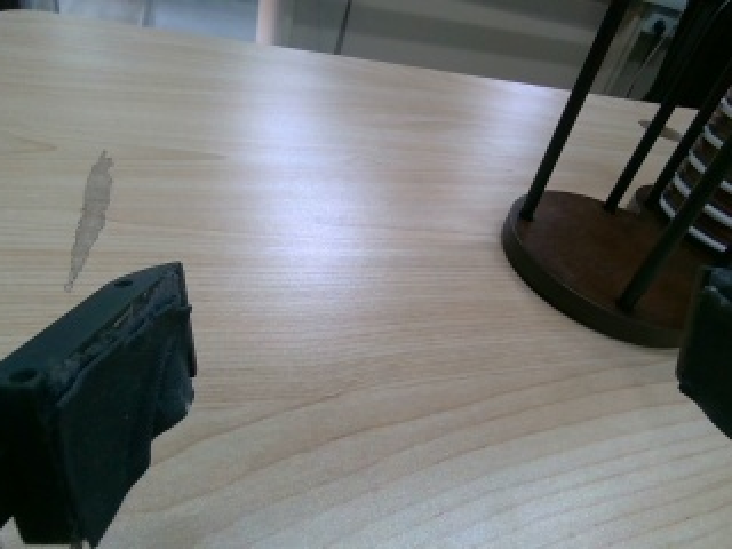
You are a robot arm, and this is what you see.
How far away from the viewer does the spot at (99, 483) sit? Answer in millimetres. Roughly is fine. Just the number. 65
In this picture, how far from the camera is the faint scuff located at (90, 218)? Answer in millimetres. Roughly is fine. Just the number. 189
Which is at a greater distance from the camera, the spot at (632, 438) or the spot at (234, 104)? spot at (234, 104)
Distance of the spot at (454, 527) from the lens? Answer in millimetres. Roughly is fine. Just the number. 127
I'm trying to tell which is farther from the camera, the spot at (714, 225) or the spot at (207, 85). spot at (207, 85)
